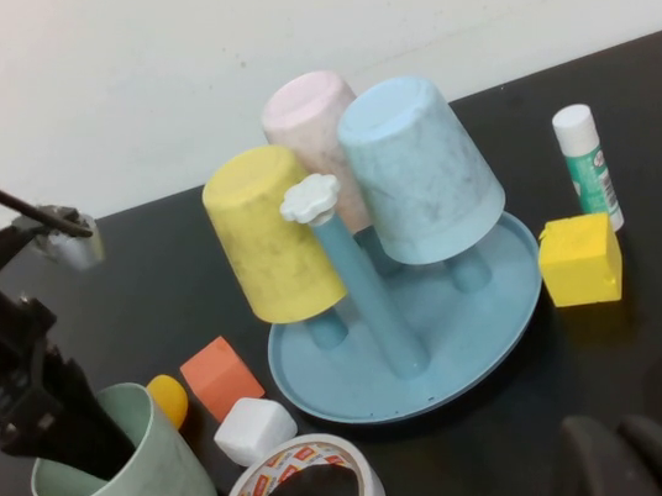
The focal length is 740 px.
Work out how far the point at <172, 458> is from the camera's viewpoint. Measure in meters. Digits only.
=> 0.355
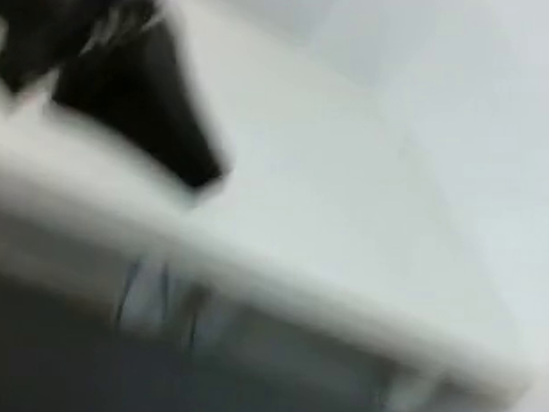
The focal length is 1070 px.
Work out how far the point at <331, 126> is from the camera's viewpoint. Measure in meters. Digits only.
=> 1.195
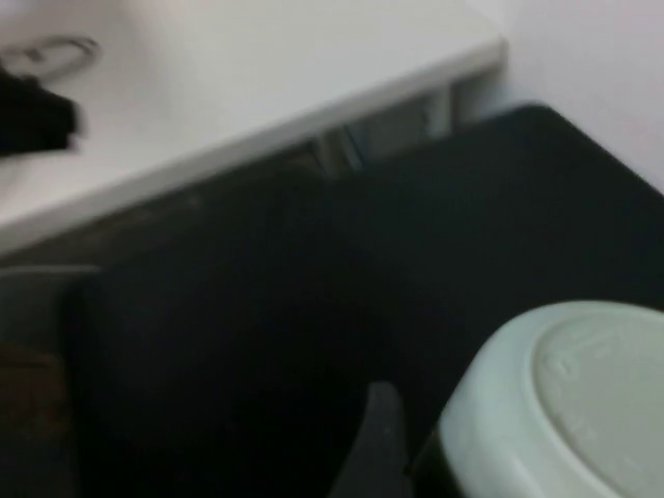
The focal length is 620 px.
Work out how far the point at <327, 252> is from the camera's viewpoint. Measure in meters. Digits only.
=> 0.621
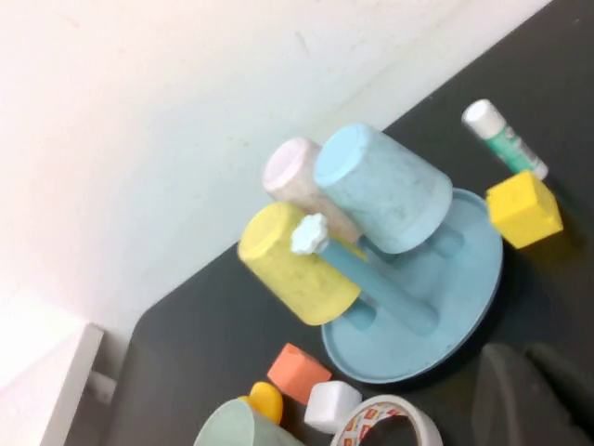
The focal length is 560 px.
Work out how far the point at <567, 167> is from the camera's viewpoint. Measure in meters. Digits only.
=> 0.389
